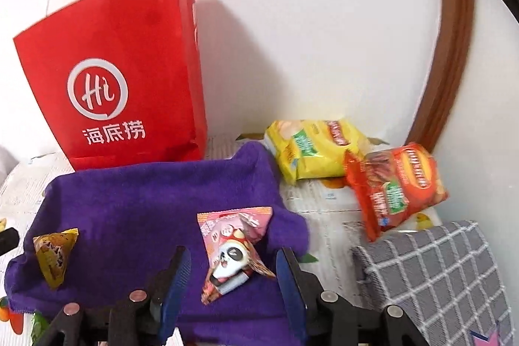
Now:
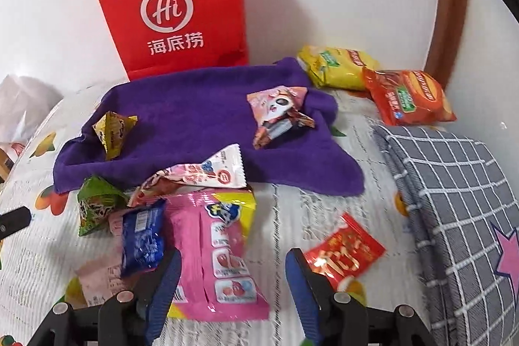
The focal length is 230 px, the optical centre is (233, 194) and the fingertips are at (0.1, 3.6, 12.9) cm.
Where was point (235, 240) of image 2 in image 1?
out of view
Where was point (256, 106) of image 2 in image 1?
[207, 235]
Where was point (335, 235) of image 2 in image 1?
out of view
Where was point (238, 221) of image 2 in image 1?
out of view
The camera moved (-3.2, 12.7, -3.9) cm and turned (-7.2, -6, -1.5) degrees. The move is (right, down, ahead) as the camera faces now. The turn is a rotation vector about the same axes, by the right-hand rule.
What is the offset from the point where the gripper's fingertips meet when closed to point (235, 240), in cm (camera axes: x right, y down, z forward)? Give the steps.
In image 1: out of view, so can't triangulate
Depth by eye ~ 18.1 cm
Right of the camera = (x - centre x) * depth / focal length = (235 - 233) * 18.1 / 230 = 0.2 cm
Down from the camera = (y - centre y) * depth / focal length = (240 - 194) * 18.1 / 230 = 3.6 cm
From the fingertips = (right, down, depth) - fingertips = (0.2, 3.6, 18.1) - (0.1, 3.6, 12.9) = (0.1, 0.0, 5.2) cm
Would the fingertips close on that exact spot? no
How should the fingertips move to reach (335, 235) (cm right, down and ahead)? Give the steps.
In image 1: out of view, so can't triangulate
Depth by eye ~ 18.3 cm
Right of the camera ~ 8.9 cm
Down from the camera ~ 3.6 cm
From the fingertips = (right, down, depth) - fingertips = (8.9, 3.6, 18.3) - (0.1, 3.6, 12.9) = (8.8, 0.0, 5.4) cm
Would the fingertips close on that exact spot? no
